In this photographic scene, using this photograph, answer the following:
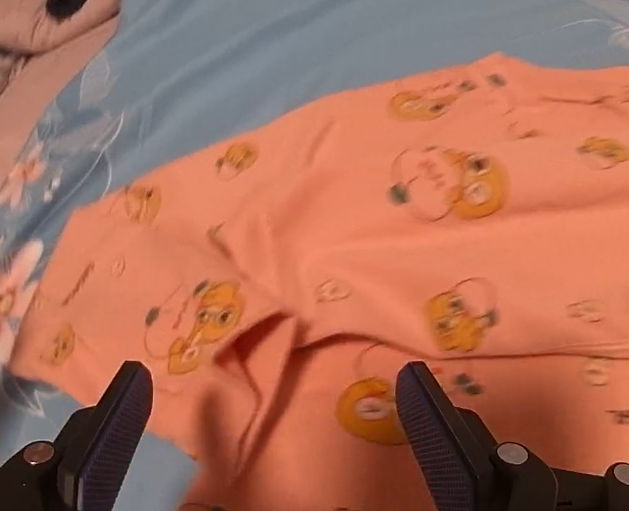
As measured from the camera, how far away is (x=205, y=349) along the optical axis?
0.17 metres

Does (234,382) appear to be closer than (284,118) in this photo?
Yes

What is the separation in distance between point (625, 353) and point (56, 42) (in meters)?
0.85

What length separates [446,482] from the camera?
7.7 centimetres

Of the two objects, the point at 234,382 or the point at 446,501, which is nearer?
the point at 446,501

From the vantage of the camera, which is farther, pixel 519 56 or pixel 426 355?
pixel 519 56

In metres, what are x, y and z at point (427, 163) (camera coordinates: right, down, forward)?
(0.051, -0.041, 0.187)

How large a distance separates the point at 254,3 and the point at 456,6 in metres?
0.20

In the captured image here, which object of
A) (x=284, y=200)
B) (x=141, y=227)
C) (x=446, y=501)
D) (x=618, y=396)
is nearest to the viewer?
(x=446, y=501)

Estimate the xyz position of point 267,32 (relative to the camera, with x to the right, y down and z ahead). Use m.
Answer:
(-0.034, -0.177, 0.308)

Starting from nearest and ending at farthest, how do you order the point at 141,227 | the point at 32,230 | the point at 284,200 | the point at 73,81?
the point at 284,200 → the point at 141,227 → the point at 32,230 → the point at 73,81

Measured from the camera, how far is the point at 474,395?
136 mm

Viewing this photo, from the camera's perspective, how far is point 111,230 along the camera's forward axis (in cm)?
24.9

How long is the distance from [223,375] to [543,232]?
0.14 meters

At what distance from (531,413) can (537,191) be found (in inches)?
3.59

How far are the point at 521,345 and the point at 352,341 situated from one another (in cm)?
6.3

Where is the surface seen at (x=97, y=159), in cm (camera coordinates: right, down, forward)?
(-16.2, -7.3, 28.8)

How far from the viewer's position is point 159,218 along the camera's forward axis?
0.24 m

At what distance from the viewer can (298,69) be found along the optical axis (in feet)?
0.92

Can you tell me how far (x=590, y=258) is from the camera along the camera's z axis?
5.75 inches

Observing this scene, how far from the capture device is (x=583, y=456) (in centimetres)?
11.0

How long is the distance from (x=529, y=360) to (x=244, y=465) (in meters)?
0.11

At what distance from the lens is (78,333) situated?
0.21 m
